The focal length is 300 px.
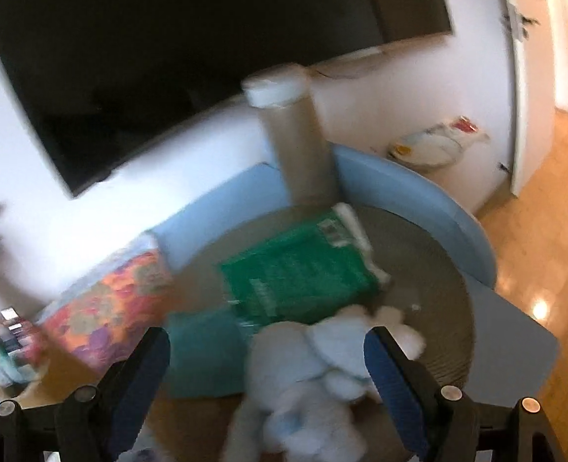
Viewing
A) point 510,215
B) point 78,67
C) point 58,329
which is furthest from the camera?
point 510,215

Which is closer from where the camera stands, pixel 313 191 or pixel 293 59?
pixel 313 191

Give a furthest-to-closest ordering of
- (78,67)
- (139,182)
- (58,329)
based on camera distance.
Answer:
(139,182), (58,329), (78,67)

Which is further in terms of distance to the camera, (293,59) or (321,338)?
(293,59)

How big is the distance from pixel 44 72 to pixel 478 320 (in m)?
0.582

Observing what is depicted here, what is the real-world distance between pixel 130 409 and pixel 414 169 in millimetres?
834

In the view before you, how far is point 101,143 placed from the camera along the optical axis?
353 millimetres

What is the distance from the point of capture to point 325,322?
21.0 cm

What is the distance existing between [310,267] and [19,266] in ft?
1.771

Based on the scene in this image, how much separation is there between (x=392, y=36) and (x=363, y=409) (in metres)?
0.677

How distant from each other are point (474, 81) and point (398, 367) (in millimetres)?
1314

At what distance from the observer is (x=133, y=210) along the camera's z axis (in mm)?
515

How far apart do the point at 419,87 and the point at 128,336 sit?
0.956 meters

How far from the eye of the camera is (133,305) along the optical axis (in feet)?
1.231

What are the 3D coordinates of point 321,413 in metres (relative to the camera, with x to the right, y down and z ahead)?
(0.026, 0.115, 0.167)

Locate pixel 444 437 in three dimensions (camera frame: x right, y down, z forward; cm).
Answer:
(4.2, 5.1, 5.6)

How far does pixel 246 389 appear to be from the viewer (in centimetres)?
22.5

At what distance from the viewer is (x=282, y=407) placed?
0.602ft

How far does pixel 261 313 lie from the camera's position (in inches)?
10.54

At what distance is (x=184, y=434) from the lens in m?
0.185

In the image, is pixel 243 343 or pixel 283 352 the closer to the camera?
pixel 283 352

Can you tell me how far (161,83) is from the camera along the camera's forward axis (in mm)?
365

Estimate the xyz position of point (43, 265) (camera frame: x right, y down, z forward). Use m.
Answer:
(-0.457, 0.059, 0.442)
